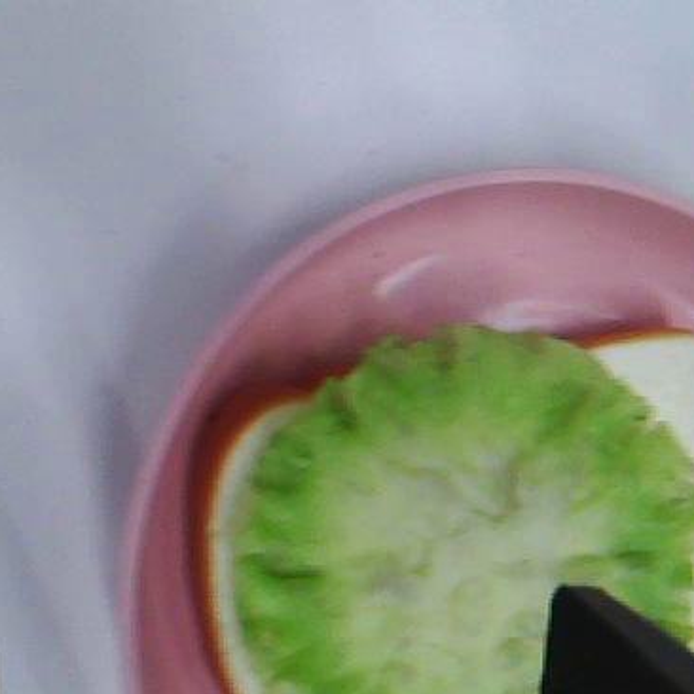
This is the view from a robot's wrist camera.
Pushing it toward the image centre, which direction does the plate at 554,251 go: left or right?
Answer: left
Assuming grippers parked at each side edge of the image and the closer one picks things up, will the right gripper pick up the plate at 554,251?
Answer: yes
